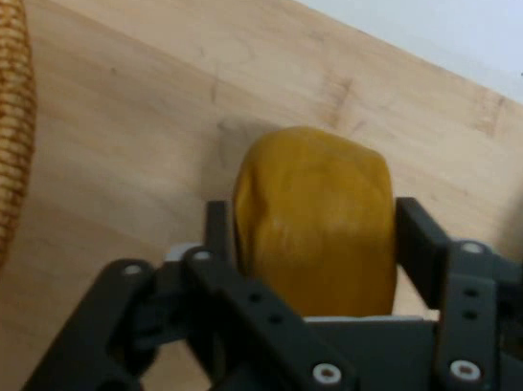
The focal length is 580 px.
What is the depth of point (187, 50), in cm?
23.8
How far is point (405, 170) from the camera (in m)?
0.241
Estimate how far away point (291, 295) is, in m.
0.169
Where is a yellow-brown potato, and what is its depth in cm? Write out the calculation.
Pixel: (313, 197)
Opposite edges: (237, 225), (393, 219)
Size in pixels = √((393 - 237)² + (225 - 219)²) = 156 px
True size ≈ 4.8 cm
Depth = focal length × true size / size in pixels = 580 × 4.8 / 156 = 17.8 cm
